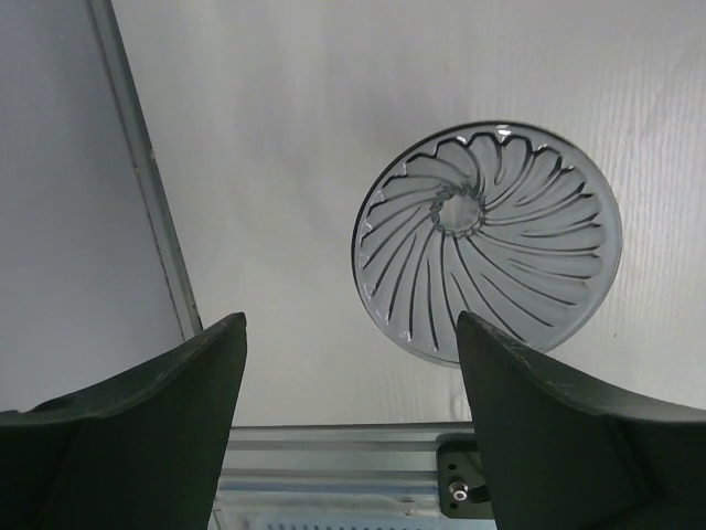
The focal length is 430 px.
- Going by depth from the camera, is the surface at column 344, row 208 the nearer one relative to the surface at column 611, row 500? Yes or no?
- No
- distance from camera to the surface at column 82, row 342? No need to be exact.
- 27 cm
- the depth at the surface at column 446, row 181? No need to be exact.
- 19 cm
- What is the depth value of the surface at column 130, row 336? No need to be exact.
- 31 cm
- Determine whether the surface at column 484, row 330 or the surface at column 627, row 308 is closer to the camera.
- The surface at column 484, row 330
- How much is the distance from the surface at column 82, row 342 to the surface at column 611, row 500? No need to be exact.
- 29 cm
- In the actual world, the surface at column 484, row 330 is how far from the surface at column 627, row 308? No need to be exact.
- 20 cm
